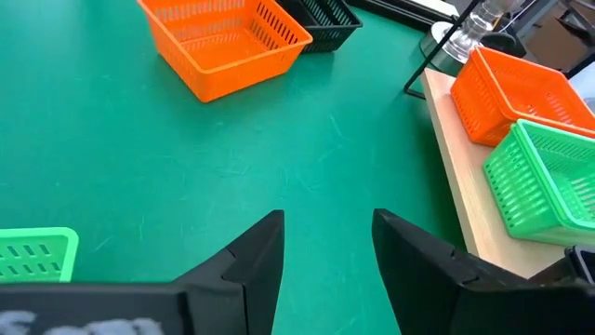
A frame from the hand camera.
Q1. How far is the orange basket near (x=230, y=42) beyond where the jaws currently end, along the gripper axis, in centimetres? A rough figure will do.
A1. About 31 cm.

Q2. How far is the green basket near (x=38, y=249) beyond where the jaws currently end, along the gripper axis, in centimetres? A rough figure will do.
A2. About 4 cm.

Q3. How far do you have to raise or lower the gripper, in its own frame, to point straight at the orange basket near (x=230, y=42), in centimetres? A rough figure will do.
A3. Move 7 cm up.

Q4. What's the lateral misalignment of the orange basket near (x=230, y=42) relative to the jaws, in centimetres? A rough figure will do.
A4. It comes to 10 cm to the left.

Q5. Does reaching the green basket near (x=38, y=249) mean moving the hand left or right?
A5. I'm going with left.

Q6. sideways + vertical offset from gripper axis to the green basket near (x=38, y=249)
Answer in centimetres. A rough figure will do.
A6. The gripper should go 15 cm to the left and 4 cm down.

